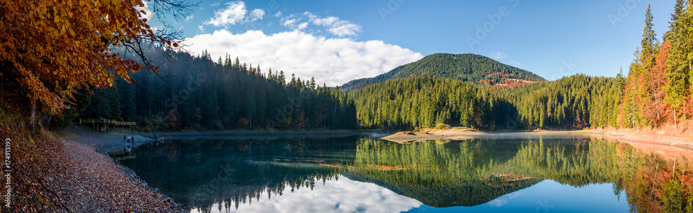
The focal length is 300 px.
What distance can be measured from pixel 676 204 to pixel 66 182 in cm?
2086

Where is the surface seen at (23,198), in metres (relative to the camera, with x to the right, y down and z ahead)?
(-6.20, 1.77, 5.85)

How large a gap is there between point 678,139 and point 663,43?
17.6m

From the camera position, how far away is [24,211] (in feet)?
17.9

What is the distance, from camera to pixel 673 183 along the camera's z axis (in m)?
14.9

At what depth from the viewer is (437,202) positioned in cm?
1295

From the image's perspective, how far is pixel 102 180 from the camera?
1143cm

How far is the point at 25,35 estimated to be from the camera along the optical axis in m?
6.27

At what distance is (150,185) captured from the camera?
1413 centimetres

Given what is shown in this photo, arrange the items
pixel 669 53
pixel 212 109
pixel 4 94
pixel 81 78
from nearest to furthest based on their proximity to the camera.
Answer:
pixel 81 78 < pixel 4 94 < pixel 669 53 < pixel 212 109

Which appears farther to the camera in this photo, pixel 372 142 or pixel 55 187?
pixel 372 142

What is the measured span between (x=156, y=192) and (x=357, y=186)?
9.04 metres

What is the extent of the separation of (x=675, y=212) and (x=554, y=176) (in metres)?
7.88

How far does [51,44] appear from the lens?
5.55m

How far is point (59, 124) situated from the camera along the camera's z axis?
2955 centimetres

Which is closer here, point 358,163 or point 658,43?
point 358,163

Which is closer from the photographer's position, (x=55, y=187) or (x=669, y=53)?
(x=55, y=187)

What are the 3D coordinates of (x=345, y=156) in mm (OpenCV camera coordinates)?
(-100, 4806, 29297)

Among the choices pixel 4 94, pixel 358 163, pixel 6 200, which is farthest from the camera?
pixel 358 163

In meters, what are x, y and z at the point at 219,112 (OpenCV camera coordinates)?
(-28.20, 1.23, 67.44)

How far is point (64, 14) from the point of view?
3652 millimetres

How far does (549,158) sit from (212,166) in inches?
1097

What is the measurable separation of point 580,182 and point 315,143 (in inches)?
1365
